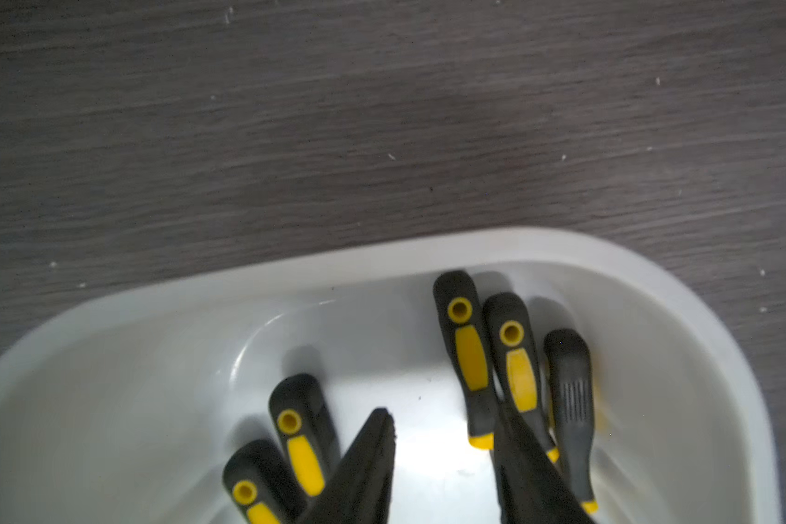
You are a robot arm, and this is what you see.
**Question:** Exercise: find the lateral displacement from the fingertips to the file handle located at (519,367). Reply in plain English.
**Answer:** The lateral shift required before the jaws line up with the file handle located at (519,367) is 0.028 m to the right.

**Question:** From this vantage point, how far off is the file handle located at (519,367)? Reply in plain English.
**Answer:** From the viewpoint of this photo, the file handle located at (519,367) is 0.105 m away.

